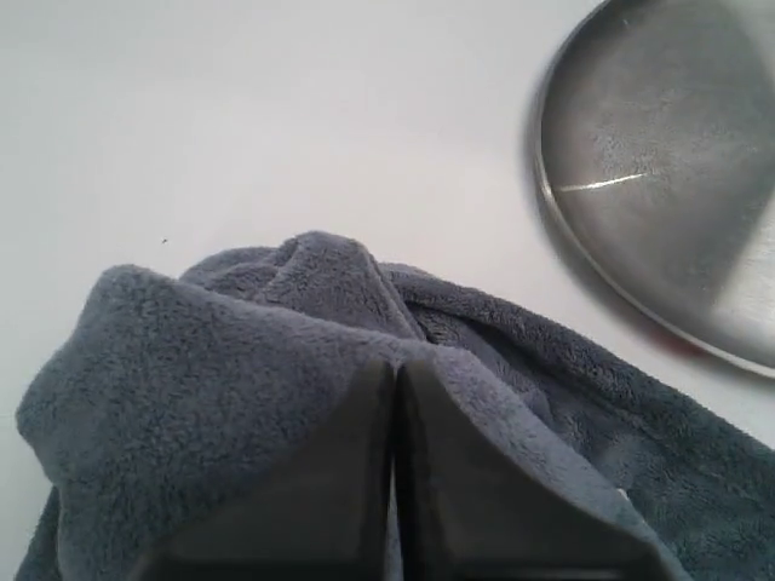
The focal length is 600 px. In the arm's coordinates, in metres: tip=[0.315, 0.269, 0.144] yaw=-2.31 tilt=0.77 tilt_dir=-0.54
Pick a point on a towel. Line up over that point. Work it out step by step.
Towel: pixel (187, 381)
Going straight down, the gripper lands at: (448, 478)
Offset right in the image ≈ -0.058 m
Offset up in the image ≈ 0.016 m
Image right, in the arm's axes = (cos(yaw), sin(yaw)) = (cos(-2.31), sin(-2.31)) = (-0.674, -0.739)
Image up, in the arm's axes = (-sin(yaw), cos(yaw)) = (0.739, -0.674)
Move = offset right * image right + offset up * image up = -0.058 * (-0.674, -0.739) + 0.016 * (0.739, -0.674) = (0.051, 0.032) m
Goal = tip + move = (0.315, 0.269) + (0.051, 0.032) = (0.366, 0.301) m
Length of the move = sqrt(0.051^2 + 0.032^2) = 0.060 m
Lined up already (within 0.02 m)? 0.060 >= 0.02, so no
